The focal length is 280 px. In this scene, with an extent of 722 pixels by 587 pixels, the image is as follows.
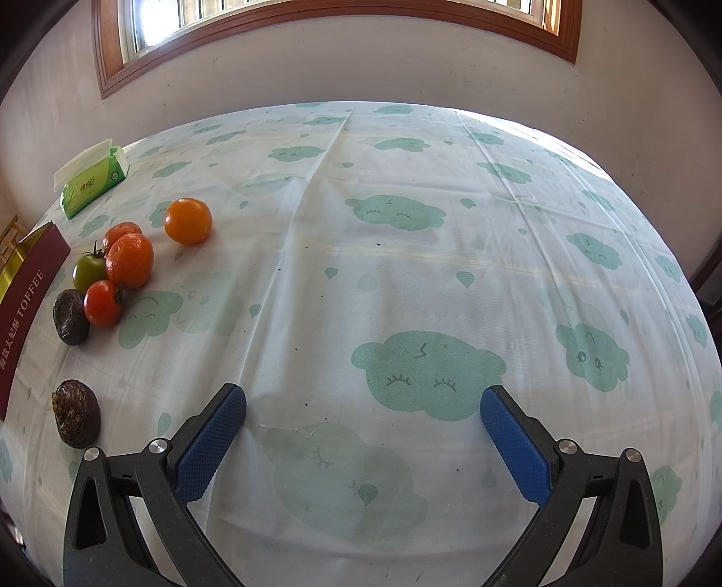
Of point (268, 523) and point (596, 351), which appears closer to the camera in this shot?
point (268, 523)

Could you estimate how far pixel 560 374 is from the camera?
117mm

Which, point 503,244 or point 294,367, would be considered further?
point 503,244

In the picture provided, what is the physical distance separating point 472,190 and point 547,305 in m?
0.129

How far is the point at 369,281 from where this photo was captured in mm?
153

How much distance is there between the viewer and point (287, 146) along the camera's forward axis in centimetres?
27.9

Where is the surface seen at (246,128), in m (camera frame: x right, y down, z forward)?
(-0.185, -0.283, 0.347)

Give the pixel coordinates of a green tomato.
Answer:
(89, 271)

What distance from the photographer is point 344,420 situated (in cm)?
10.8

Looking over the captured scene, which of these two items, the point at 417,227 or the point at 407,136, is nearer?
the point at 417,227

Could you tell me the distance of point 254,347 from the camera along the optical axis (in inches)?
5.01

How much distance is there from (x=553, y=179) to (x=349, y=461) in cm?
36.8

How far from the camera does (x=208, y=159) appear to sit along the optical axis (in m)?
0.278

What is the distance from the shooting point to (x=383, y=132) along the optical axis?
0.306m

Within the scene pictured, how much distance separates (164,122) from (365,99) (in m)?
0.675

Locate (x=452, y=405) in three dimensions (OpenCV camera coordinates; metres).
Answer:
(0.039, 0.043, 0.112)

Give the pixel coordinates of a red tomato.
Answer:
[103,302]

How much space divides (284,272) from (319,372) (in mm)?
66

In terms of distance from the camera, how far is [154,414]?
0.336 ft
